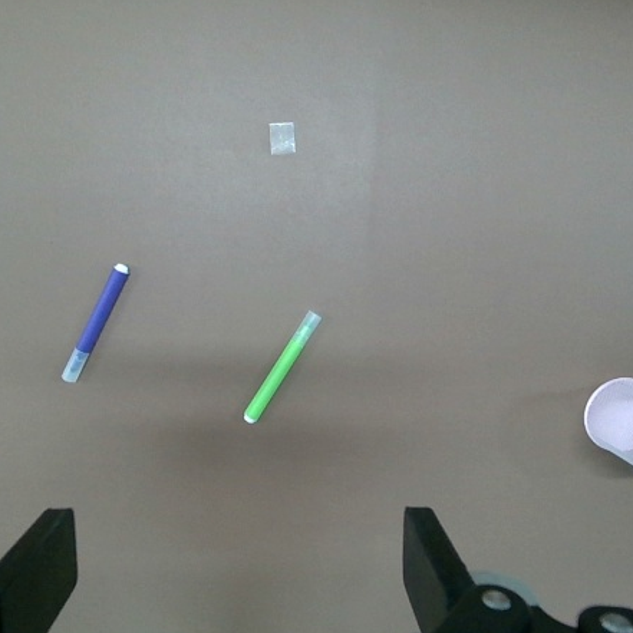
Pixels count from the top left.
How far are the pincers' tips from the light green pen @ (276, 376)? (in millimetres) Format: JSON
Answer:
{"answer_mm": 407}
Quick one: fingertip distance to the purple pen @ (116, 282)? (in millimetres) Format: JSON
Answer:
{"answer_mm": 430}
